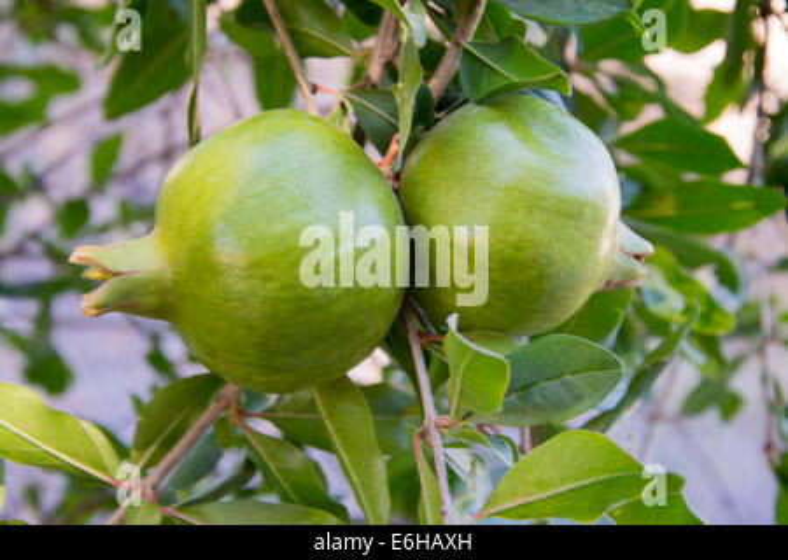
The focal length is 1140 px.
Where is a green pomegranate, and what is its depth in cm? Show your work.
Position in the image: (256, 254)
Edge pixels: (88, 314), (375, 170)
Size in the image = √((375 − 88)² + (314 − 170)²) = 321 px
Real size ≈ 8.5 cm
Depth = focal length × real size / size in the image = 1140 × 8.5 / 321 = 30.2 cm
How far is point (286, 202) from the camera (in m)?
0.294
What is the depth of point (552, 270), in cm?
30.9
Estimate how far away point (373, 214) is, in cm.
30.3
